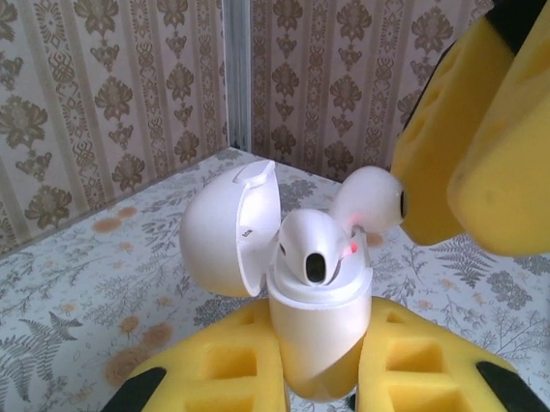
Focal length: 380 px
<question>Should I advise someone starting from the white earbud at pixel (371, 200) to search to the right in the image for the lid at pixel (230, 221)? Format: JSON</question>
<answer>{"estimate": "no"}</answer>
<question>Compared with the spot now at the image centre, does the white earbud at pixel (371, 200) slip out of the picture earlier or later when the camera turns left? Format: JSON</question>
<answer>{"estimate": "earlier"}</answer>
